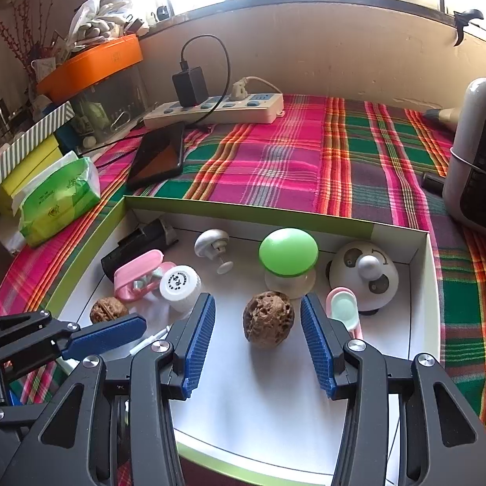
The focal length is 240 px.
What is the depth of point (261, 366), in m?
0.12
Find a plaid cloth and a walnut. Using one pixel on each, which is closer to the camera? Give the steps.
Plaid cloth: pixel (334, 156), depth ~ 24.3 cm
Walnut: pixel (269, 312), depth ~ 11.5 cm
Depths: 11.5 < 24.3
Closer to the camera: walnut
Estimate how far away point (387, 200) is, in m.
0.19
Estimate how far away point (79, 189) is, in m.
0.23
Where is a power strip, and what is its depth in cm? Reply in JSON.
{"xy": [258, 109], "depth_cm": 30.7}
